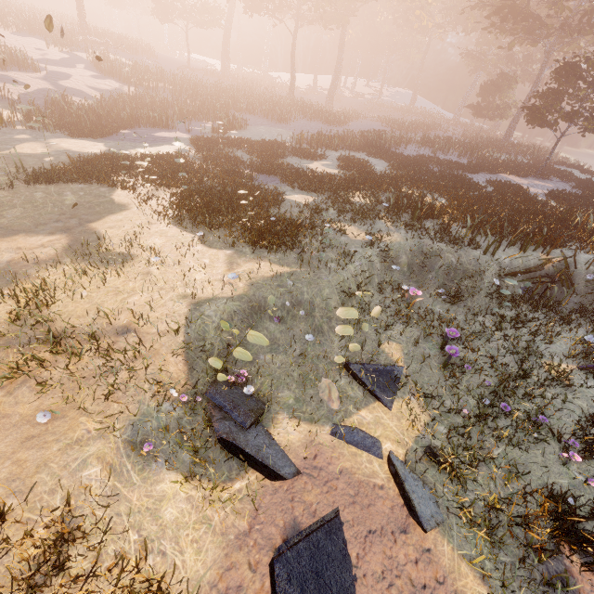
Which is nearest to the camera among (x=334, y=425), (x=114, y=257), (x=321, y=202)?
(x=334, y=425)

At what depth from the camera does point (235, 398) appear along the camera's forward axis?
5.68 meters

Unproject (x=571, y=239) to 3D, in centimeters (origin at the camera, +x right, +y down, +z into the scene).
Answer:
(1196, -249, 1295)

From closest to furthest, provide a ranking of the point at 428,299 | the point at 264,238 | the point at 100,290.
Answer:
the point at 100,290
the point at 264,238
the point at 428,299

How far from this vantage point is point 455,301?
10.2 m

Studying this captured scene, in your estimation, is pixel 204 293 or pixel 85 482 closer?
pixel 85 482

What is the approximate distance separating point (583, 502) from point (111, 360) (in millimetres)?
9063

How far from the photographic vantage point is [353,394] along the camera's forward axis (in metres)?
6.58

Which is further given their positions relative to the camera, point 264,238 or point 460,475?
point 264,238

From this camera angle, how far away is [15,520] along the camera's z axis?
391 cm

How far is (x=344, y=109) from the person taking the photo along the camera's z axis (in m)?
50.9

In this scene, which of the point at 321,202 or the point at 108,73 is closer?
the point at 321,202

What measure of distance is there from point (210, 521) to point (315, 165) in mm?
18863

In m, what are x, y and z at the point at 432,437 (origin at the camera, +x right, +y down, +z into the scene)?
(2.74, 2.83, 5.98)

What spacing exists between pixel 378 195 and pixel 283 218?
663cm

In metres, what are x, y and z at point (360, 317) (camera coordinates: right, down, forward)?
(1.89, 0.62, 8.85)

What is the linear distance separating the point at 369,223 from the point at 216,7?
51.9 metres

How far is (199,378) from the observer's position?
6348 millimetres

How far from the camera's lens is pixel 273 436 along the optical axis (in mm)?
5621

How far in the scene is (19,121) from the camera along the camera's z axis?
18797mm

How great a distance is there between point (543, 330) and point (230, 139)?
2088 cm

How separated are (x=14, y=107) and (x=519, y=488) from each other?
2914 cm

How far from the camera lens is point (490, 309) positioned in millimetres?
9734
